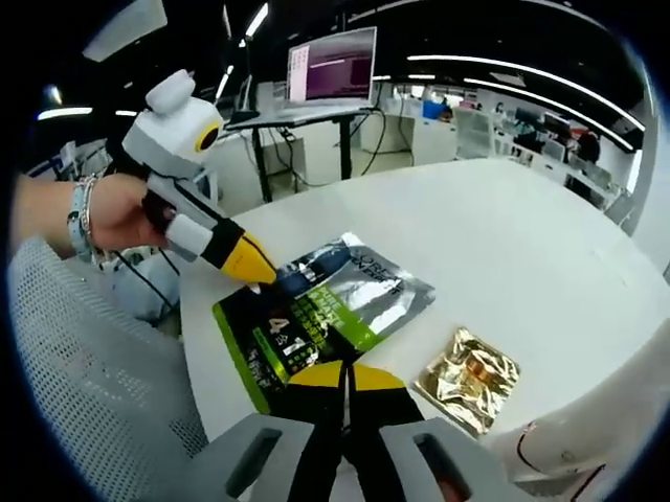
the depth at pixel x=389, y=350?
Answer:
About 0.140 m
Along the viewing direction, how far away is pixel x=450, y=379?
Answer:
About 0.118 m
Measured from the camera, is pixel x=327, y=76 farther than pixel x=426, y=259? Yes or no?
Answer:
Yes
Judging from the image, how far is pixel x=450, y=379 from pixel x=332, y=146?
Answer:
About 1.886 m
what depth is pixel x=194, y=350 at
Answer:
About 0.134 m
